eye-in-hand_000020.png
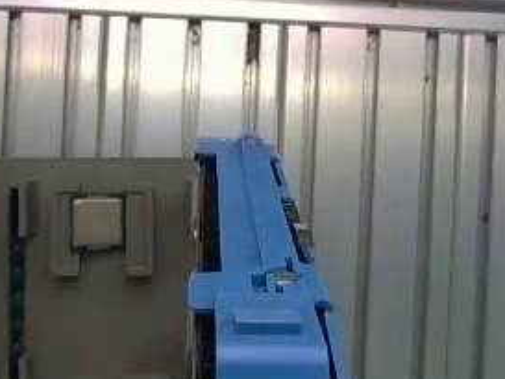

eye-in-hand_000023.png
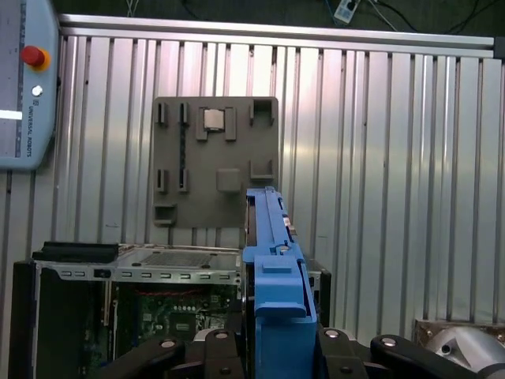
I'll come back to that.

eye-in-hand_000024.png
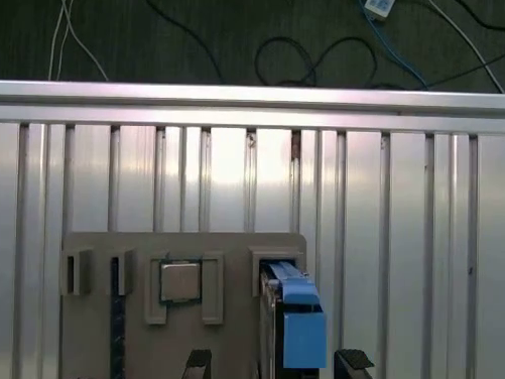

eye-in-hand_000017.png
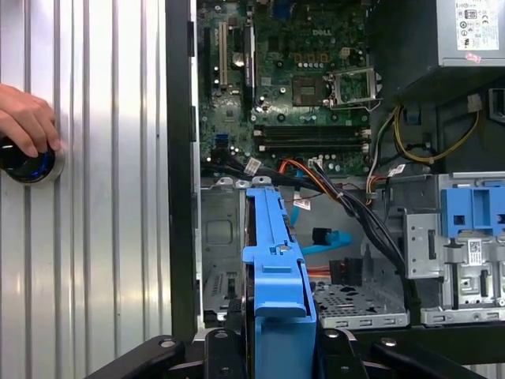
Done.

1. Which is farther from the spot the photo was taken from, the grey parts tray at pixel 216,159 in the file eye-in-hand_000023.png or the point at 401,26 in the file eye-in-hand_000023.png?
point at 401,26 in the file eye-in-hand_000023.png
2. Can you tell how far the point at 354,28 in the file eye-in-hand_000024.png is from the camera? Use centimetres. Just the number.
124.8
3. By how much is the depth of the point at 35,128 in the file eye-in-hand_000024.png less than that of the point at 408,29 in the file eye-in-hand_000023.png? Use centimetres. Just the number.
105.3
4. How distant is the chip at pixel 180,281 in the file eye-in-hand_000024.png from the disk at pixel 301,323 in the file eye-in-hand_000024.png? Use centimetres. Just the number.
16.2
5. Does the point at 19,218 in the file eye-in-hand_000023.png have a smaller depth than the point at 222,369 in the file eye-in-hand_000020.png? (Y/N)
N
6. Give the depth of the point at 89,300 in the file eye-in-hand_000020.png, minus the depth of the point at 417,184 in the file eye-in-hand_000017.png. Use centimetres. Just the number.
15.1
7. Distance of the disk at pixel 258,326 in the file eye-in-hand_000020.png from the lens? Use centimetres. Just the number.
11.8
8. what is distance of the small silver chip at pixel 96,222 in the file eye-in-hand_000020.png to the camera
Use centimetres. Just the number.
46.7
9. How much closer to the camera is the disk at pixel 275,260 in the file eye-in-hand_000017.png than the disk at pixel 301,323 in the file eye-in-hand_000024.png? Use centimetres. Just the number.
6.8
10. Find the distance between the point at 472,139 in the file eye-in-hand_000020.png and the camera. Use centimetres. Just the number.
50.3
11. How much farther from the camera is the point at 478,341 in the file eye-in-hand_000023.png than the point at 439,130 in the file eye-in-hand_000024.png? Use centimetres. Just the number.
11.8
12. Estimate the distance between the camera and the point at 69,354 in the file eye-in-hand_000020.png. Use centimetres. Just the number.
47.7
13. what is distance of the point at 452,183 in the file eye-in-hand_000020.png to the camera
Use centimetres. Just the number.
50.3
